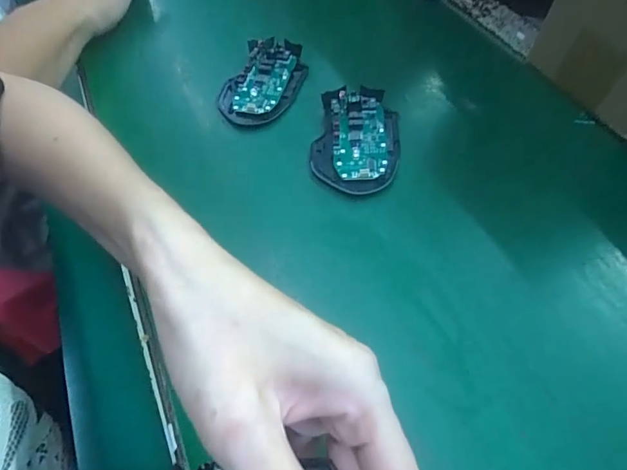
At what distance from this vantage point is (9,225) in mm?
491

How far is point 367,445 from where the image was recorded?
0.126 meters

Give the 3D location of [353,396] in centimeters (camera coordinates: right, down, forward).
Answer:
(1.3, 5.1, 12.3)

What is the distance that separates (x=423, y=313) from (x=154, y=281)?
0.679 feet

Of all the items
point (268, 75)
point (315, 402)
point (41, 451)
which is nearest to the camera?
point (315, 402)

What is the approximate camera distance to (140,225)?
0.150m

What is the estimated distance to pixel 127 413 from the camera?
0.246 m

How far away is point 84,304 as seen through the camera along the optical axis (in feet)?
0.894

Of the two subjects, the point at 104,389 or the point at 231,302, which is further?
the point at 104,389

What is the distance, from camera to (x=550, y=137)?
0.369 meters

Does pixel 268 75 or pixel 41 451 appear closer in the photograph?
pixel 41 451

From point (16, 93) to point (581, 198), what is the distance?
1.435 ft

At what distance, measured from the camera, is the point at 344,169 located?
1.053 ft

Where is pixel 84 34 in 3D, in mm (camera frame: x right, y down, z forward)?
(-238, -208, 405)

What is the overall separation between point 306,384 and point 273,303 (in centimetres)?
2.9

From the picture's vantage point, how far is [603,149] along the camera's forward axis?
335 mm

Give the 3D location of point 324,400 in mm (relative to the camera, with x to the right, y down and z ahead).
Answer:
(4, 54, 126)

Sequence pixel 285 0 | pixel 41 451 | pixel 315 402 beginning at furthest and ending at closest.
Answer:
pixel 285 0
pixel 41 451
pixel 315 402

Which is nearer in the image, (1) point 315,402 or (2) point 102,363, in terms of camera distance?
(1) point 315,402

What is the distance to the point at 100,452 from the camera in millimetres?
233

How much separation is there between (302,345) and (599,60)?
344mm

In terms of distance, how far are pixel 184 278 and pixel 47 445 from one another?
6.53 inches

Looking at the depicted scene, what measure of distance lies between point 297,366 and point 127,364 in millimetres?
183
